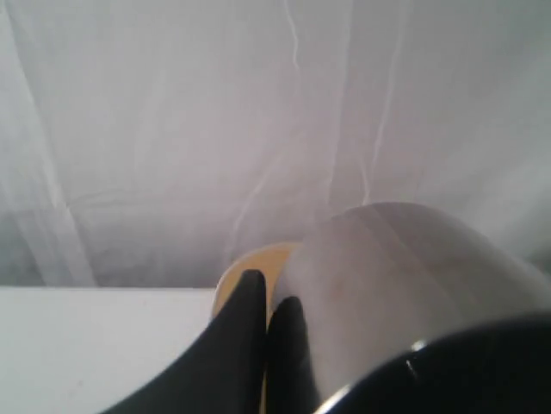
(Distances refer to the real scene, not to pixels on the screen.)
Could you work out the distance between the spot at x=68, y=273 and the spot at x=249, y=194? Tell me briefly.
Roughly 25.5 cm in a straight line.

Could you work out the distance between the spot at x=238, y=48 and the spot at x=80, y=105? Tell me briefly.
Roughly 15.4 cm in a straight line.

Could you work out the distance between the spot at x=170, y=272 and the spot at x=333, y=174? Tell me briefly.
Roughly 23.7 cm in a straight line.

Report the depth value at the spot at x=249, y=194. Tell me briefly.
Close to 45.1 cm.

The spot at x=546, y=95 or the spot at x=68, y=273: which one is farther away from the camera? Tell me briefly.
It's the spot at x=68, y=273.

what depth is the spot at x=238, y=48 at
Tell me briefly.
35.8 cm.

